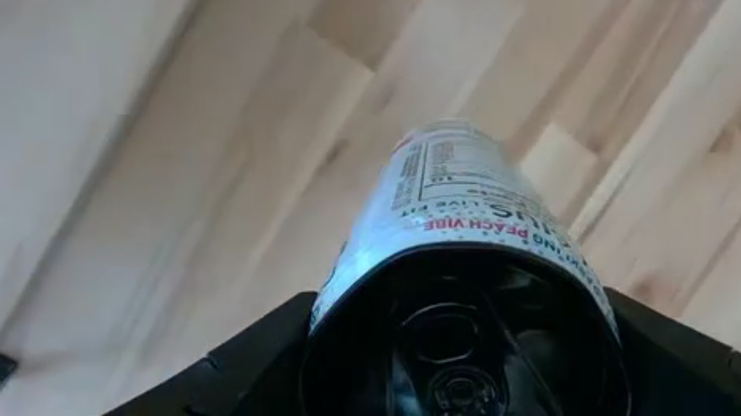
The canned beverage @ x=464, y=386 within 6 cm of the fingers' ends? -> yes
